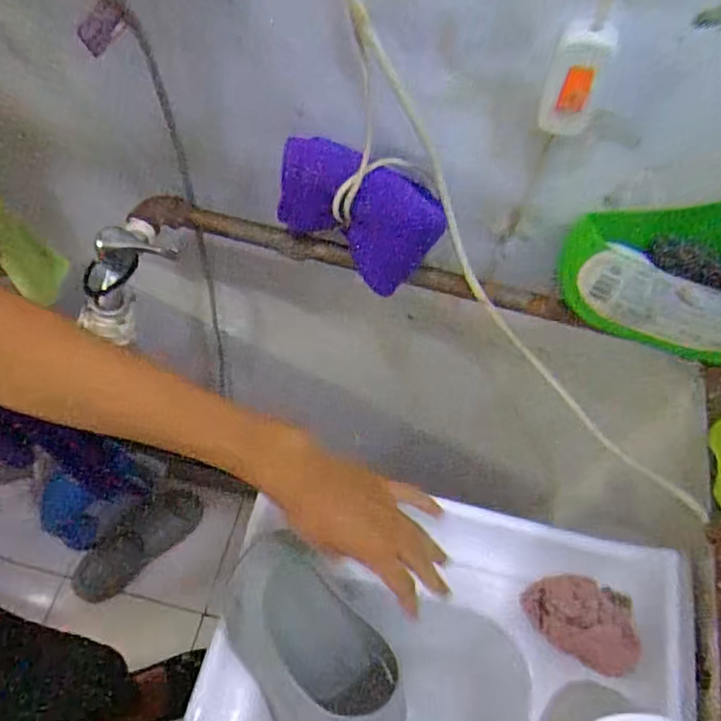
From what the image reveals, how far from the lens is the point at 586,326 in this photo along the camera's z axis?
1.667 ft

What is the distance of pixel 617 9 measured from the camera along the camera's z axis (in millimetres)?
347

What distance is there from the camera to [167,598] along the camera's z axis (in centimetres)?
126.9

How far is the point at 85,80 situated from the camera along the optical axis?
48.9 cm

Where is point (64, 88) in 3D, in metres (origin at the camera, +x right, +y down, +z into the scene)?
(-0.250, -0.229, 0.500)

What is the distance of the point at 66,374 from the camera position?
34.0cm

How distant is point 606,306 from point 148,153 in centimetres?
42.2

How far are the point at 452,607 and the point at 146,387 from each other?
38.6 cm

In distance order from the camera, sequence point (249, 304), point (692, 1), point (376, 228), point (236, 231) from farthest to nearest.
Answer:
point (249, 304), point (236, 231), point (376, 228), point (692, 1)

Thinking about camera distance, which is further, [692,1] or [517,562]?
[517,562]

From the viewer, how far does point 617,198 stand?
466mm

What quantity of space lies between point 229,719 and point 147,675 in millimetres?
808

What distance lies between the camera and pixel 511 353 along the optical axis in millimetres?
756

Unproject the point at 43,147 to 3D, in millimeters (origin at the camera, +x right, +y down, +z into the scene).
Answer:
(-294, -197, 551)

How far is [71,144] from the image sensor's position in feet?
1.785

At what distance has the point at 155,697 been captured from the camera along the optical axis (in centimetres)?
115.8

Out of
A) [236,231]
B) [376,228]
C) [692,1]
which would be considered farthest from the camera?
[236,231]

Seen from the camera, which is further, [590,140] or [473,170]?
[473,170]

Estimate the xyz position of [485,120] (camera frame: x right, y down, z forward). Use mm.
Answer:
(95, -181, 448)

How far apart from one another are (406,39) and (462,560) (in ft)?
1.485

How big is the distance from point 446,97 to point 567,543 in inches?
16.22

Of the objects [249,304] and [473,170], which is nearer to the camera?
[473,170]

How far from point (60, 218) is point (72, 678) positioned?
0.583m
